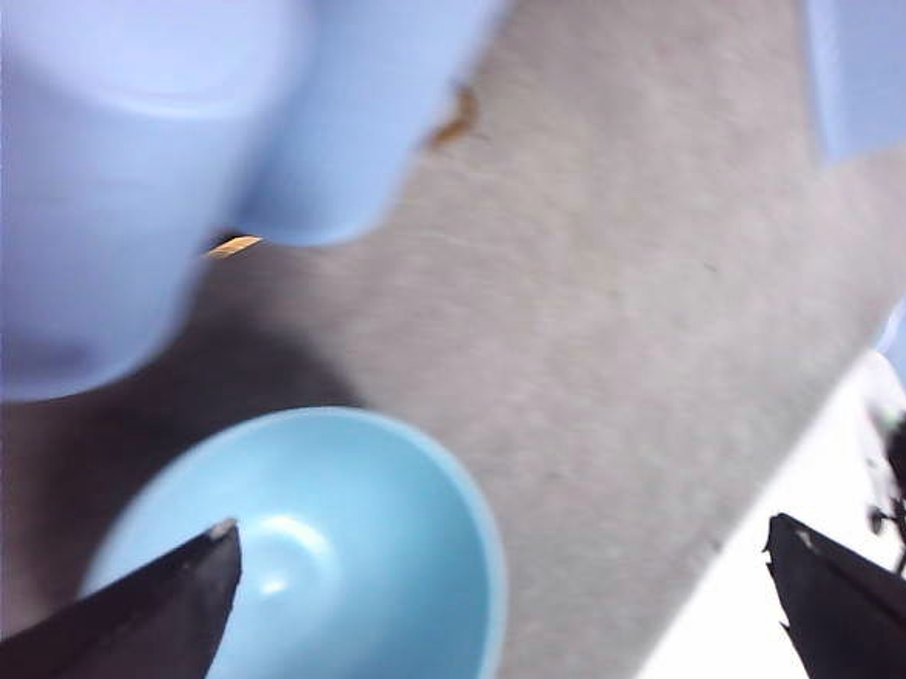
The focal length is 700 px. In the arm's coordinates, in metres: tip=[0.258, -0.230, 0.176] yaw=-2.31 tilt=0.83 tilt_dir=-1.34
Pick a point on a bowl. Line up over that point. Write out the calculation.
Bowl: at (348, 593)
Going straight down, the gripper lands at: (282, 563)
Error right in the picture: about 0.024 m
Error up in the picture: about -0.011 m
Picture right, in the arm's axes = (cos(yaw), sin(yaw)) = (cos(-2.31), sin(-2.31)) = (-0.674, -0.739)
Picture up, in the arm's axes = (-sin(yaw), cos(yaw)) = (0.739, -0.674)
Move = error right * picture right + error up * picture up = 0.024 * (-0.674, -0.739) + (-0.011) * (0.739, -0.674) = (-0.024, -0.010) m
New position = tip + move = (0.258, -0.230) + (-0.024, -0.010) = (0.234, -0.240) m
Length of the move = sqrt((-0.024)^2 + (-0.010)^2) = 0.026 m
Already lined up (within 0.02 m)? 0.026 >= 0.02, so no
